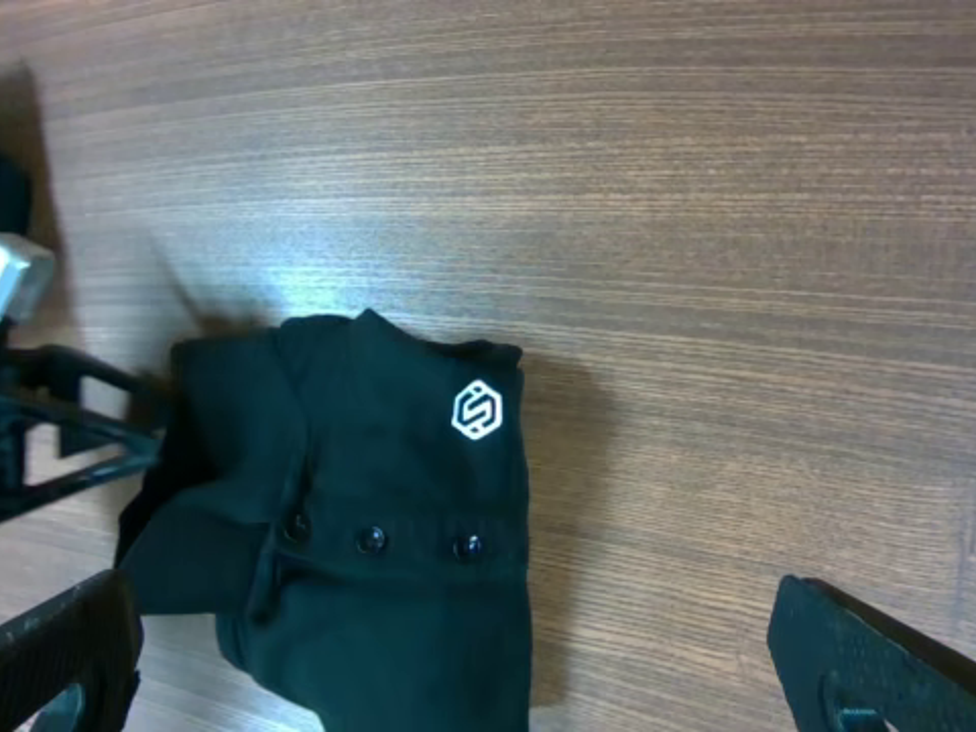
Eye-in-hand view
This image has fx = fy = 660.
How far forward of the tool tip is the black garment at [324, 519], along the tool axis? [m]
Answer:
Roughly 0.173 meters.
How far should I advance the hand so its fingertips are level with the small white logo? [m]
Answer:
Roughly 0.180 meters.
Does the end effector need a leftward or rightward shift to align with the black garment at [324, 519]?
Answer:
Left.
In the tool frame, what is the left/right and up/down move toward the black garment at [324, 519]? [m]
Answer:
Left by 0.067 meters, down by 0.119 meters.
